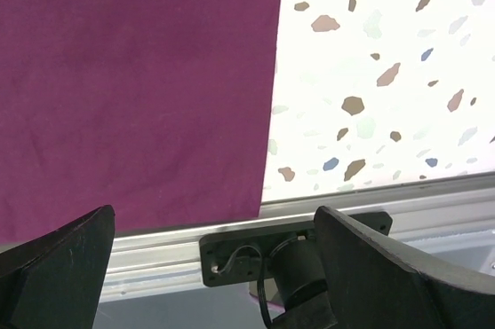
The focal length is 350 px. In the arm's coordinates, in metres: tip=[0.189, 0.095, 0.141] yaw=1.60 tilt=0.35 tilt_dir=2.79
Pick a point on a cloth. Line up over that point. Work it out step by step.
Cloth: pixel (97, 81)
Spot straight below the gripper: (191, 105)
Error right in the image: about -0.064 m
Error up in the image: about 0.021 m
Image right, in the arm's axes = (cos(yaw), sin(yaw)) = (cos(1.60), sin(1.60)) = (-0.029, 1.000)
Image up, in the arm's axes = (-sin(yaw), cos(yaw)) = (-1.000, -0.029)
Move = error right * image right + error up * image up = -0.064 * (-0.029, 1.000) + 0.021 * (-1.000, -0.029) = (-0.019, -0.065) m
New position = tip + move = (0.189, 0.095) + (-0.019, -0.065) = (0.170, 0.030) m
Distance to move = sqrt((-0.019)^2 + (-0.065)^2) = 0.068 m
Lined up already (within 0.02 m)? 0.068 >= 0.02, so no
